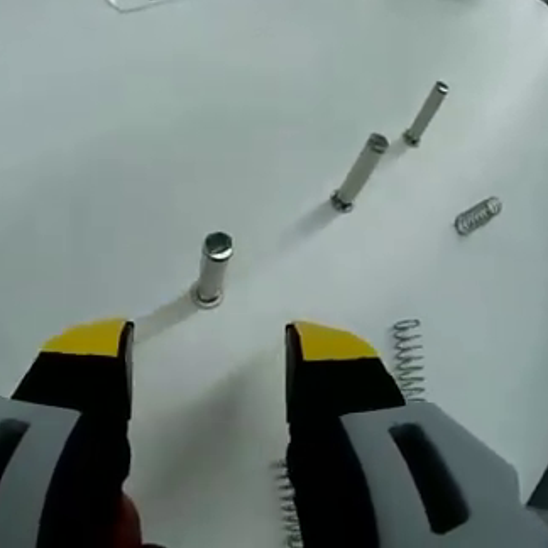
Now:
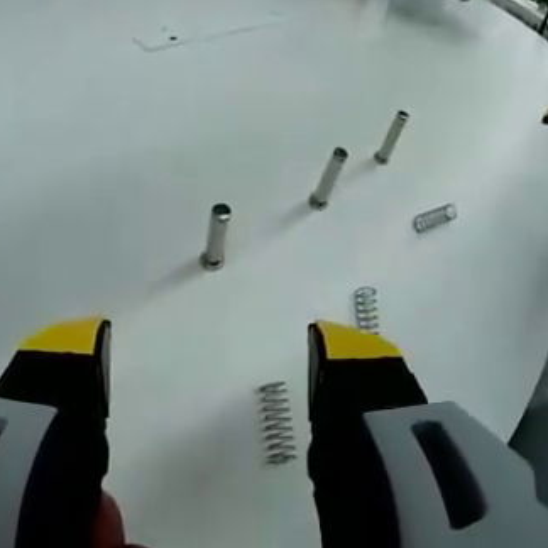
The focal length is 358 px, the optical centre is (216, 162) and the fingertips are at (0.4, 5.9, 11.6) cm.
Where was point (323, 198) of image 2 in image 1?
[349, 198]
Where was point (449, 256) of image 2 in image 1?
[493, 260]
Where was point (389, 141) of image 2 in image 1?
[423, 118]
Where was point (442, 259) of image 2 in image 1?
[487, 265]
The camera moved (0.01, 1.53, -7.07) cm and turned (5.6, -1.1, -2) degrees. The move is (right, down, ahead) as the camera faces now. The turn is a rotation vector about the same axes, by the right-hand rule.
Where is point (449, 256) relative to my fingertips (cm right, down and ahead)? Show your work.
In image 1: (493, 260)
Lens distortion: too large to triangulate
Depth: about 25.5 cm
Right of the camera: about 20.1 cm
Down from the camera: about 8.1 cm
From the fingertips = (right, down, depth) - fingertips = (20.1, 8.1, 25.5) - (0.4, 5.9, 11.6) = (19.7, 2.2, 13.9) cm
Would closing now pinch that exact spot? no
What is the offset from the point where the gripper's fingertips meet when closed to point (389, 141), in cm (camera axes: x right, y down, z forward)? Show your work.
In image 1: (423, 118)
Lens distortion: too large to triangulate
Depth: about 31.4 cm
Right of the camera: about 16.6 cm
Down from the camera: about -2.0 cm
From the fingertips = (right, down, depth) - fingertips = (16.6, -2.0, 31.4) - (0.4, 5.9, 11.6) = (16.2, -7.9, 19.8) cm
Would closing now pinch that exact spot? no
